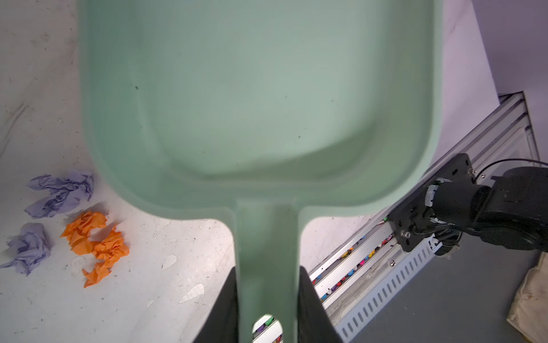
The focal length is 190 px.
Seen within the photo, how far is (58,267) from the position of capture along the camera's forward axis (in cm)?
18.9

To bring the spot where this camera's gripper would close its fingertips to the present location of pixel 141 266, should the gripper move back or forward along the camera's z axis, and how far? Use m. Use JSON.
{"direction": "forward", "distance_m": 0.116}

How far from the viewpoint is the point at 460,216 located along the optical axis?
267 millimetres

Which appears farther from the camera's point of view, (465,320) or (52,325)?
(465,320)

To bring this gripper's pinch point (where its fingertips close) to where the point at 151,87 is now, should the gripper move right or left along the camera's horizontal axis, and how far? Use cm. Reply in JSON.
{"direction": "left", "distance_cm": 5.9}

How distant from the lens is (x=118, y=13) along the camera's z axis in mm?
87

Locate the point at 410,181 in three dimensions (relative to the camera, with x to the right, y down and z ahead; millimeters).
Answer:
(56, 5, 76)

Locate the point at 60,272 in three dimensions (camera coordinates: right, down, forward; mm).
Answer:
(-206, 96, 190)

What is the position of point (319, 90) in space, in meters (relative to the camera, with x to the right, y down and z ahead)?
(0.026, -0.038, 0.099)

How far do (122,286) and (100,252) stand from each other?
47mm

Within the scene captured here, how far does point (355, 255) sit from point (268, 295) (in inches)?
10.62

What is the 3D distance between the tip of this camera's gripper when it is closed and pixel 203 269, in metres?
0.168

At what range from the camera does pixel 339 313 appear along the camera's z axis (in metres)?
0.290

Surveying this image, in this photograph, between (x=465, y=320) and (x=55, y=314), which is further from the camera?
(x=465, y=320)

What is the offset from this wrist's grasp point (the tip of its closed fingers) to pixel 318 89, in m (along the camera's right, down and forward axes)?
(0.026, -0.089, 0.005)

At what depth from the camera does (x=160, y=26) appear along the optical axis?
95mm

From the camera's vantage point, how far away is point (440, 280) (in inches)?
13.83

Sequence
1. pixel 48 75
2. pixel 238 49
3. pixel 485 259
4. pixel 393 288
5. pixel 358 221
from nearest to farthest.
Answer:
pixel 238 49, pixel 48 75, pixel 358 221, pixel 393 288, pixel 485 259

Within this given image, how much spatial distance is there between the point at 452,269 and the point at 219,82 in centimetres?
50.0

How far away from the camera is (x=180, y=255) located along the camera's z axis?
222 mm

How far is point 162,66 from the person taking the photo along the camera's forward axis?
97 millimetres

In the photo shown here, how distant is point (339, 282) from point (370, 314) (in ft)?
0.262

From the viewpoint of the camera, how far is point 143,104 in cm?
9.6

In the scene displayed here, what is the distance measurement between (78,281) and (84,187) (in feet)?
0.298

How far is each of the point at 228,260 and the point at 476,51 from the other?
55.0 cm

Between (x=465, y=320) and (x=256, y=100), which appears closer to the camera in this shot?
(x=256, y=100)

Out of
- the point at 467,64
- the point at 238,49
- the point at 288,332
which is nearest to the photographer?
the point at 288,332
